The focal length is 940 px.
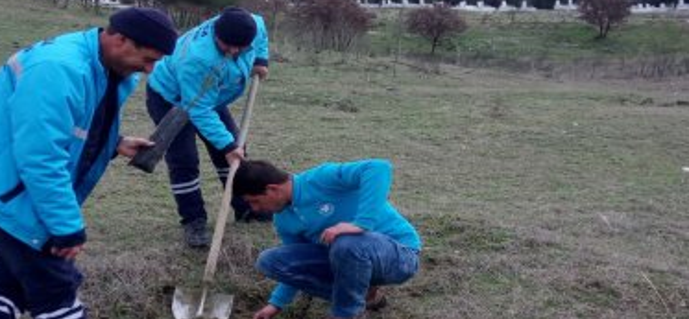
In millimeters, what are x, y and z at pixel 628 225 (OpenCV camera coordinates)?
(1926, 452, 6428)

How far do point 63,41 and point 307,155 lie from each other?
5.28 meters

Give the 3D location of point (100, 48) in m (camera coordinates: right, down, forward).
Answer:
(-0.83, -0.38, 3.17)

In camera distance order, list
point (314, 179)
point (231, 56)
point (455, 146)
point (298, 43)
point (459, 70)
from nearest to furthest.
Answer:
point (314, 179) → point (231, 56) → point (455, 146) → point (459, 70) → point (298, 43)

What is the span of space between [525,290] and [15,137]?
2.82 meters

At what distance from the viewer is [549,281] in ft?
16.2

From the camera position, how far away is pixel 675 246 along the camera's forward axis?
19.6ft

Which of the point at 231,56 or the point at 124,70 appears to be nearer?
the point at 124,70

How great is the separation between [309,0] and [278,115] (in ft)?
49.5

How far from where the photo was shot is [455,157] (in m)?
8.81

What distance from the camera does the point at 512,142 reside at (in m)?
9.78

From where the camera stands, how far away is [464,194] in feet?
23.8

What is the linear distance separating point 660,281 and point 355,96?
8063 mm

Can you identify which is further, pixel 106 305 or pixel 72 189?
pixel 106 305

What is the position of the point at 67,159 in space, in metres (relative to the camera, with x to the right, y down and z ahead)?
(-0.90, 0.00, 3.02)

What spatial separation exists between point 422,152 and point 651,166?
2.12m

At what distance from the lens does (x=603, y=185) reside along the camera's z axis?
786cm

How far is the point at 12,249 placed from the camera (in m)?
3.10

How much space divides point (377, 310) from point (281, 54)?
49.2 ft

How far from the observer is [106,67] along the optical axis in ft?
10.5

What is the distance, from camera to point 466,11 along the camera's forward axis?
1879 inches

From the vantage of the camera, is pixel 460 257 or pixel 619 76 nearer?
pixel 460 257

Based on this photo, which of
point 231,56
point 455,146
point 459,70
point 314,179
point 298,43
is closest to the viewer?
point 314,179
